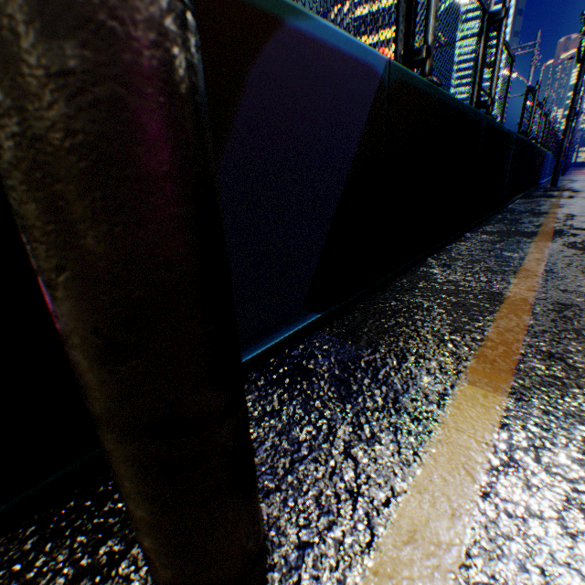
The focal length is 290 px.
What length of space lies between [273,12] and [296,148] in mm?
458

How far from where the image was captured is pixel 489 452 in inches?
31.2

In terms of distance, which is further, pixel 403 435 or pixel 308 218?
pixel 308 218

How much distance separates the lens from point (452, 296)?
1.80 metres

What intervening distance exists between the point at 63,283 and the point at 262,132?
3.52ft

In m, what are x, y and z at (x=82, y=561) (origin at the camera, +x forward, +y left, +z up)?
(0.61, 0.43, -0.56)

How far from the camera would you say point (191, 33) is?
0.90ft

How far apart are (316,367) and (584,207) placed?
6863mm

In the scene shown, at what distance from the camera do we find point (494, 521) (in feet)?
2.09

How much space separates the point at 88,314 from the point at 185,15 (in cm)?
29

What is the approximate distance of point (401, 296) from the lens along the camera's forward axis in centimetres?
184

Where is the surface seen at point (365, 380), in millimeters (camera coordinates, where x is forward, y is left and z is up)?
(1099, -273, -331)

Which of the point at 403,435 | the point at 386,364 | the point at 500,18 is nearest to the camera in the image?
the point at 403,435

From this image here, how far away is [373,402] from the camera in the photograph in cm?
99

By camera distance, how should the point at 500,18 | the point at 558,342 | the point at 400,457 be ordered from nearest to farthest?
1. the point at 400,457
2. the point at 558,342
3. the point at 500,18

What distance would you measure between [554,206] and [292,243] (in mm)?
6738

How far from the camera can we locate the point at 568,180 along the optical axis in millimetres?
15008

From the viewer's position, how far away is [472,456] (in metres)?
0.78

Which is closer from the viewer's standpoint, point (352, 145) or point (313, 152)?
point (313, 152)

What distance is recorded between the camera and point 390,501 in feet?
2.25

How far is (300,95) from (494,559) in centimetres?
157

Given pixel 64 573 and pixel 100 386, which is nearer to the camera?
pixel 100 386

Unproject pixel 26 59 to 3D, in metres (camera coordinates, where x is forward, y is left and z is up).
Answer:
(0.21, 0.19, 0.17)
